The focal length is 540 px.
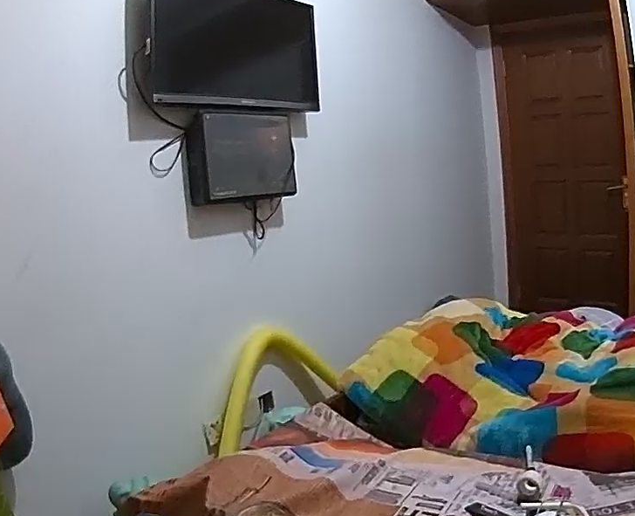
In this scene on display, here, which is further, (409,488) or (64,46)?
(64,46)

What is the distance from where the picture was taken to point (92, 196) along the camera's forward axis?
1.36m

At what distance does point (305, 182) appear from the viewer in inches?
78.63

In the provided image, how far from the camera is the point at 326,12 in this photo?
2087mm

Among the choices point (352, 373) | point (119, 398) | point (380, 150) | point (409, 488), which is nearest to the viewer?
point (409, 488)

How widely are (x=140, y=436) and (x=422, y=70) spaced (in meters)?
2.19

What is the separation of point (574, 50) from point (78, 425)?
309.6 cm

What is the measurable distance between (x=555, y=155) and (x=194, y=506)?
9.601ft

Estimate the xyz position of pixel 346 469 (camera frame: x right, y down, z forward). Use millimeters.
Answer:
(43, 342, 829)

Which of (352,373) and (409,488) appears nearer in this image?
(409,488)

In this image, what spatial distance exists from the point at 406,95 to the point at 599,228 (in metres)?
1.38

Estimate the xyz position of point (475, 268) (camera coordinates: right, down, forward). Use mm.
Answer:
(932, 48, 3107)

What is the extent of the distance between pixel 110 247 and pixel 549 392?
1.16 meters

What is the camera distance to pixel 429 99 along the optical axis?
271.5 cm

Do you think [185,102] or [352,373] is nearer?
[352,373]

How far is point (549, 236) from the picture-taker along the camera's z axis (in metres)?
3.07

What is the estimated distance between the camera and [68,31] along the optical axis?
50.47 inches

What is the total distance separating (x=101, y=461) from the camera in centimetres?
132.7

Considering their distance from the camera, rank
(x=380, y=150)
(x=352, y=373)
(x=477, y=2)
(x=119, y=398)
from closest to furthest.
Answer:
(x=352, y=373), (x=119, y=398), (x=380, y=150), (x=477, y=2)

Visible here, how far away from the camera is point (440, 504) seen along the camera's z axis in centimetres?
70.5

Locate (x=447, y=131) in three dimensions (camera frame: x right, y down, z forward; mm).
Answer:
(689, -714, 2860)

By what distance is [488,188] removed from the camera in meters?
3.25

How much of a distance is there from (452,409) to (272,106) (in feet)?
3.78
